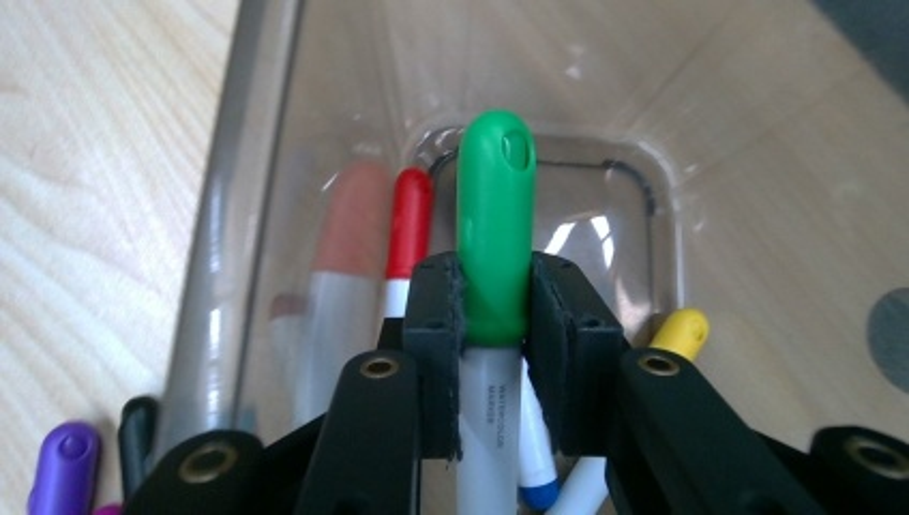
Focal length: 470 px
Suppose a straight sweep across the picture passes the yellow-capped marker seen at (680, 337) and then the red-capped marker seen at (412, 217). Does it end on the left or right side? left
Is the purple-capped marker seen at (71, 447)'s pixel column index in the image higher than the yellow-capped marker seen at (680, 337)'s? no
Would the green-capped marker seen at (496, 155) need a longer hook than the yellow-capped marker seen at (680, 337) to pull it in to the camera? no
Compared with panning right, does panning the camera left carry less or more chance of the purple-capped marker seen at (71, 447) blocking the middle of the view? more
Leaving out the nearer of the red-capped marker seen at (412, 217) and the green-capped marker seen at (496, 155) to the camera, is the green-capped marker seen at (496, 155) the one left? no
